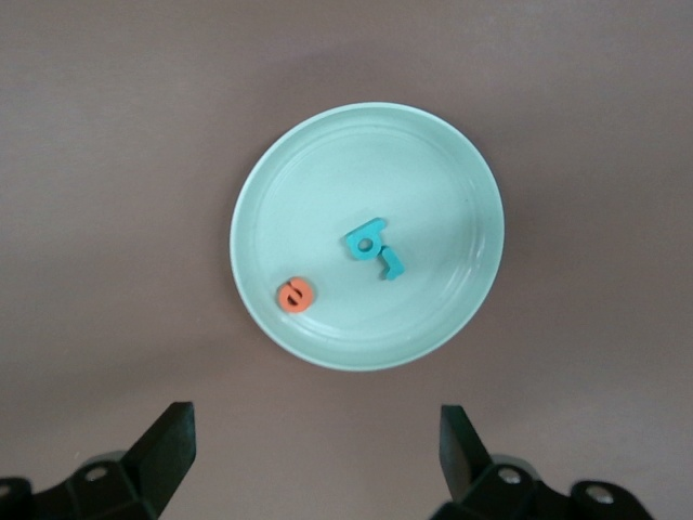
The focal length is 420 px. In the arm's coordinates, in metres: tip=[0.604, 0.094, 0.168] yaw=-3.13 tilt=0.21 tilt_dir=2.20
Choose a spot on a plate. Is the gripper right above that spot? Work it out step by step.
Plate: at (360, 163)
Going straight down, the gripper lands at: (305, 280)
Offset right in the image ~ 0.043 m
Offset up in the image ~ 0.086 m
Image right, in the arm's axes = (cos(yaw), sin(yaw)) = (cos(-3.13), sin(-3.13)) = (-1.000, -0.012)
Image up, in the arm's axes = (-sin(yaw), cos(yaw)) = (0.012, -1.000)
Move = offset right * image right + offset up * image up = 0.043 * (-1.000, -0.012) + 0.086 * (0.012, -1.000) = (-0.042, -0.087) m
Target = tip + move = (0.604, 0.094) + (-0.042, -0.087) = (0.562, 0.007) m
Distance to move = sqrt((-0.042)**2 + (-0.087)**2) = 0.097 m
Lined up (within 0.02 m)? 0.097 >= 0.02, so no
